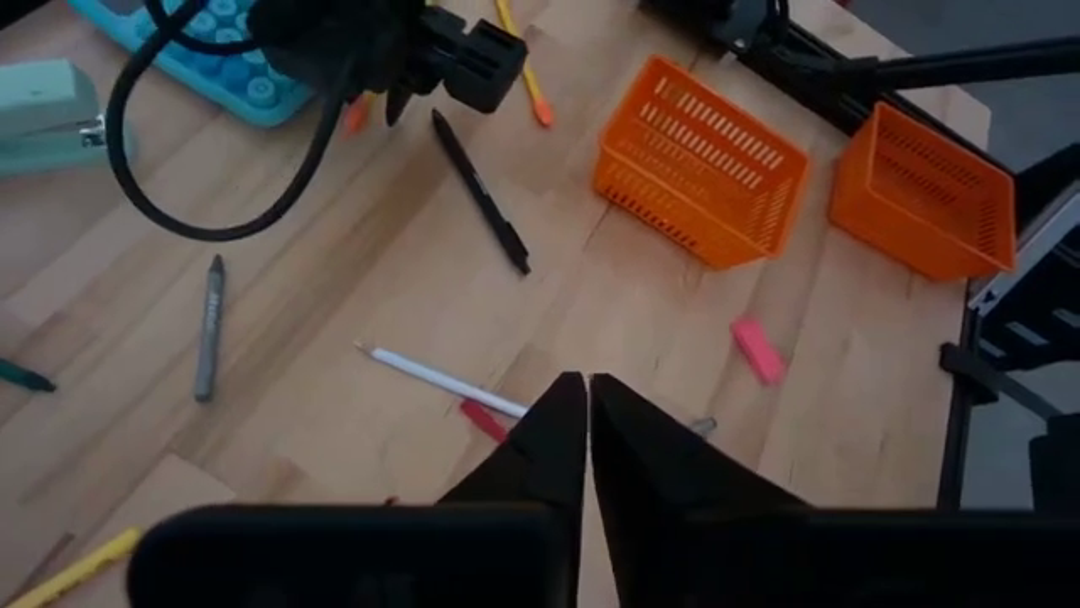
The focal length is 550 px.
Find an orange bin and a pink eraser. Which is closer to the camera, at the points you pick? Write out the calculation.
Orange bin: at (699, 169), depth ≈ 46.8 cm
Pink eraser: at (748, 331), depth ≈ 41.9 cm
Depths: 41.9 < 46.8
Closer to the camera: pink eraser
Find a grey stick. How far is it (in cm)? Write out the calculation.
Location: (215, 277)
Edges: (202, 402), (220, 255)
Span in pixels = √((220 − 202)² + (402 − 255)²) = 148 px
Physical span ≈ 8.9 cm
Distance = focal length × physical span ÷ span in pixels = 550 × 8.9 ÷ 148 = 33.1 cm
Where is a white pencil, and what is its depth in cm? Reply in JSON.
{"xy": [388, 357], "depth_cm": 33.5}
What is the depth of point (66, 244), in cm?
30.9
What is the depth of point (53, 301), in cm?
29.7
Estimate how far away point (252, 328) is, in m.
0.321
